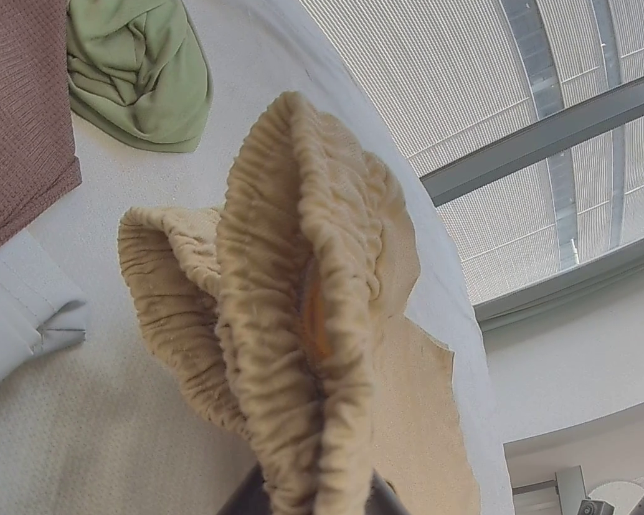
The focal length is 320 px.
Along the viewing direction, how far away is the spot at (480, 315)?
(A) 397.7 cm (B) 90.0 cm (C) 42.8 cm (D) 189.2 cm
(D) 189.2 cm
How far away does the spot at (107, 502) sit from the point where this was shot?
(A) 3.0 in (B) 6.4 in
(A) 3.0 in
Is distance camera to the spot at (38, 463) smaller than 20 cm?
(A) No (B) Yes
(B) Yes
